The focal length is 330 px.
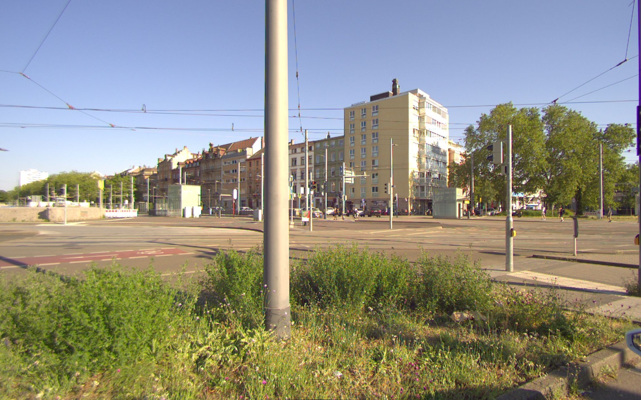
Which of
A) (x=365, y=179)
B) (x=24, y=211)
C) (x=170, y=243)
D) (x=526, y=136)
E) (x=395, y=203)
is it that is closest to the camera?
(x=170, y=243)

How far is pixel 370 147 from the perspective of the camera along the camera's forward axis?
6878 centimetres

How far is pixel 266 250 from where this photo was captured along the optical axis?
11.2 meters

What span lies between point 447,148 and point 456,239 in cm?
6988

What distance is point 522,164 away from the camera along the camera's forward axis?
5678 centimetres

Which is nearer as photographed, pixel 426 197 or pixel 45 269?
pixel 45 269

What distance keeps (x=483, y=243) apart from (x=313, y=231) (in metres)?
9.21

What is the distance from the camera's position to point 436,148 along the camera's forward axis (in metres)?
70.5

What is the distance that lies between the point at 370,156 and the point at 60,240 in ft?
195

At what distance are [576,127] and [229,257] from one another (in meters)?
72.1

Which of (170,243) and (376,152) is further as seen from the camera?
(376,152)

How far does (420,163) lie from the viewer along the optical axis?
217ft

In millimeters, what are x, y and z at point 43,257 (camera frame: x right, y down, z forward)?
(-7901, 1493, 9284)

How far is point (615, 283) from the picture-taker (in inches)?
246

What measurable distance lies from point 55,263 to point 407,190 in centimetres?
5949

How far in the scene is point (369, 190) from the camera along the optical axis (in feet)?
225

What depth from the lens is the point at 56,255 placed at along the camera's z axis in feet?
32.1

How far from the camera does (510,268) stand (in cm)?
802

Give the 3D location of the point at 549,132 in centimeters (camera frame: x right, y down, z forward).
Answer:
(4113, -1218, 5969)

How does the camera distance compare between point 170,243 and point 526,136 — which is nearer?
point 170,243

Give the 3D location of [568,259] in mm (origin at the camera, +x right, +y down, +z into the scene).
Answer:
(6887, 1545, 9240)

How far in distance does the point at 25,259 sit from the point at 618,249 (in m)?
18.4

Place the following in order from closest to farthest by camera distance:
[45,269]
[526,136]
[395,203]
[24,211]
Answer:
[45,269]
[24,211]
[526,136]
[395,203]
